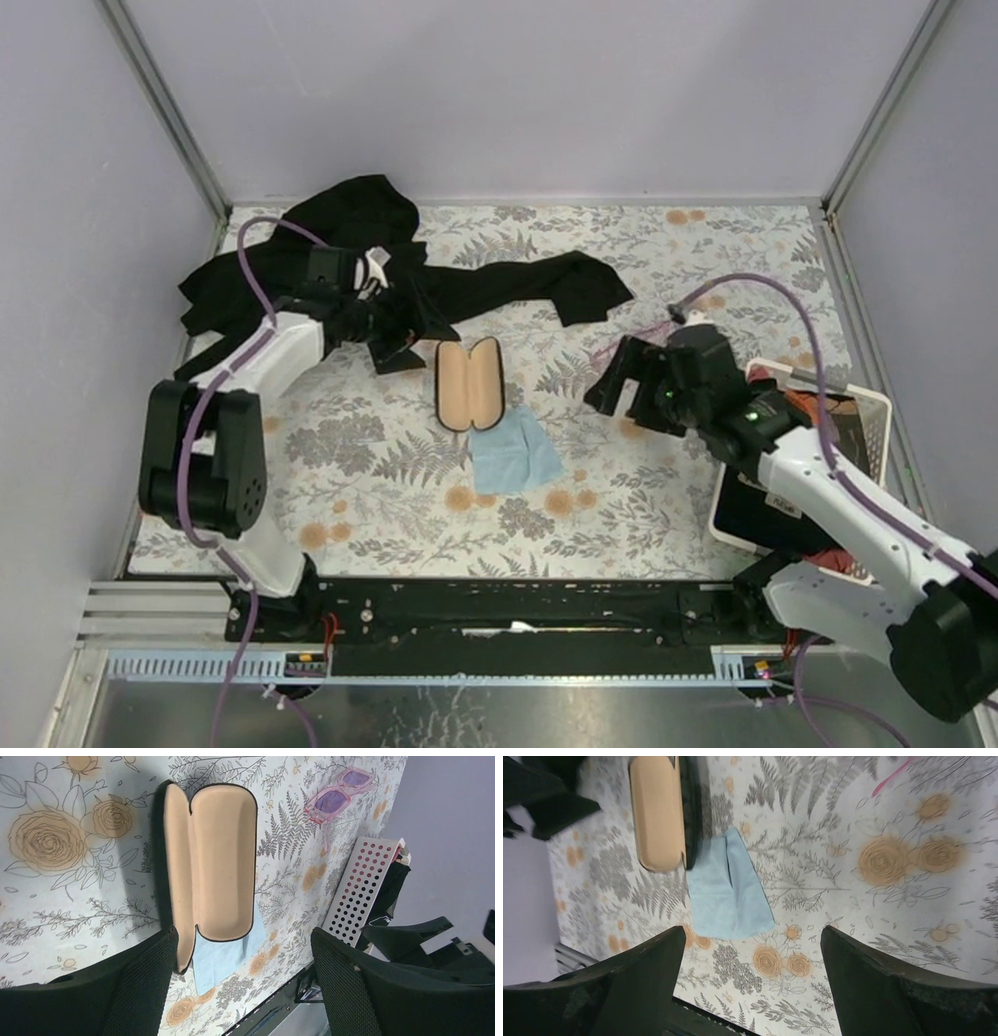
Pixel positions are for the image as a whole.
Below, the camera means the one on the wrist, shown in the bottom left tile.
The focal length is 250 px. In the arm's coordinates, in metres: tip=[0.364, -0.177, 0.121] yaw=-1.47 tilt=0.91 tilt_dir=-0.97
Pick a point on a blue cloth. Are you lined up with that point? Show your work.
Blue cloth: pixel (224, 962)
Spot straight below the gripper: (176, 894)
Error right in the image ≈ 0.084 m
Error up in the image ≈ -0.148 m
Image right, in the arm's axes = (cos(yaw), sin(yaw)) = (cos(-1.47), sin(-1.47)) = (0.101, -0.995)
Image up, in the arm's axes = (-sin(yaw), cos(yaw)) = (0.995, 0.101)
Move = error right × image right + error up × image up = 0.084 × (0.101, -0.995) + (-0.148) × (0.995, 0.101) = (-0.139, -0.099) m
Goal = tip + move = (0.364, -0.177) + (-0.139, -0.099) = (0.225, -0.276) m
Distance to move = √((-0.139)² + (-0.099)²) = 0.171 m
Lined up (within 0.02 m)? 0.171 ≥ 0.02, so no
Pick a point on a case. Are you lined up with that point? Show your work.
Case: pixel (216, 861)
Spot straight below the gripper: (176, 894)
Error right in the image ≈ 0.061 m
Error up in the image ≈ 0.005 m
Image right, in the arm's axes = (cos(yaw), sin(yaw)) = (cos(-1.47), sin(-1.47)) = (0.101, -0.995)
Image up, in the arm's axes = (-sin(yaw), cos(yaw)) = (0.995, 0.101)
Move = error right × image right + error up × image up = 0.061 × (0.101, -0.995) + 0.005 × (0.995, 0.101) = (0.011, -0.060) m
Goal = tip + move = (0.364, -0.177) + (0.011, -0.060) = (0.375, -0.237) m
Distance to move = √(0.011² + (-0.060)²) = 0.061 m
Lined up (within 0.02 m)? 0.061 ≥ 0.02, so no
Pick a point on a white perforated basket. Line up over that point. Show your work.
White perforated basket: pixel (358, 887)
Spot straight below the gripper: (176, 894)
Error right in the image ≈ 0.415 m
Error up in the image ≈ -0.134 m (measured in the arm's xy plane; from this camera angle, the point appears above the landing spot)
Image right, in the arm's axes = (cos(yaw), sin(yaw)) = (cos(-1.47), sin(-1.47)) = (0.101, -0.995)
Image up, in the arm's axes = (-sin(yaw), cos(yaw)) = (0.995, 0.101)
Move = error right × image right + error up × image up = 0.415 × (0.101, -0.995) + (-0.134) × (0.995, 0.101) = (-0.091, -0.426) m
Goal = tip + move = (0.364, -0.177) + (-0.091, -0.426) = (0.273, -0.603) m
Distance to move = √((-0.091)² + (-0.426)²) = 0.436 m
Lined up already (within 0.02 m)? 0.436 ≥ 0.02, so no
